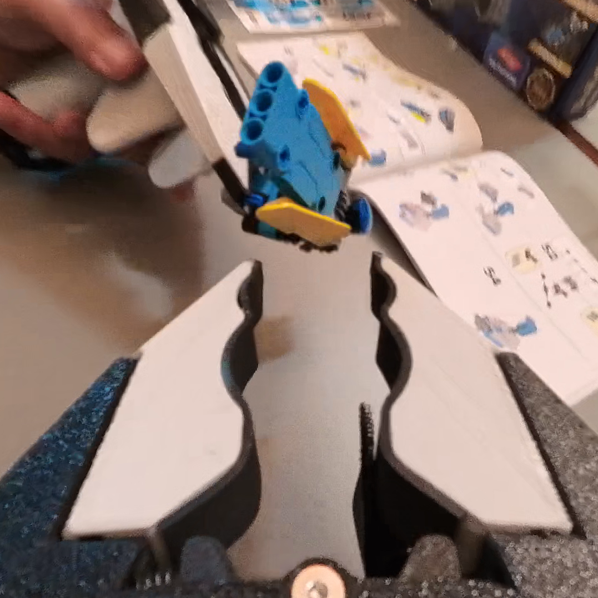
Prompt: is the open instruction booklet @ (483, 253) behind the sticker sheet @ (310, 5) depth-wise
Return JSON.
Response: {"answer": false}

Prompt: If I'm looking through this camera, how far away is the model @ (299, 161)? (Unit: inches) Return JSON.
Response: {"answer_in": 5}

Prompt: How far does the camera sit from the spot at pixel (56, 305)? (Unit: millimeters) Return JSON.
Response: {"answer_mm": 225}

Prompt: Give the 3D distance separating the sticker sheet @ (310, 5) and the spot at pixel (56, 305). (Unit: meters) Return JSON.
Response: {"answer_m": 0.40}

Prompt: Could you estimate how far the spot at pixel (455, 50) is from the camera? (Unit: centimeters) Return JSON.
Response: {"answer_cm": 44}

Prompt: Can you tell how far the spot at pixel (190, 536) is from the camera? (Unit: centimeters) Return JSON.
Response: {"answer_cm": 7}

